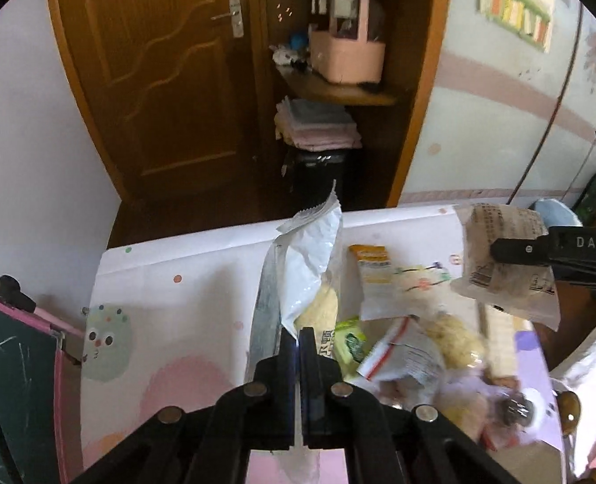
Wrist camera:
Check whether the distance from the camera to the patterned table located at <204, 312> exceeds 0.7 meters.
1. Yes
2. No
2
How far away does the surface at <71, 148> sit from the point where this was shot?
1. 0.838 meters
2. 1.694 meters
1
Tell me if the surface at <173, 427> is farther away than the surface at <448, 399>.
1. Yes
2. No
2
Which lies at a shorter distance from the camera: the surface at <282, 336> or the surface at <416, 327>?
1. the surface at <416, 327>
2. the surface at <282, 336>
2
Is the gap between the camera and the surface at <416, 398> smaller than 0.4 meters?
1. Yes
2. No
1
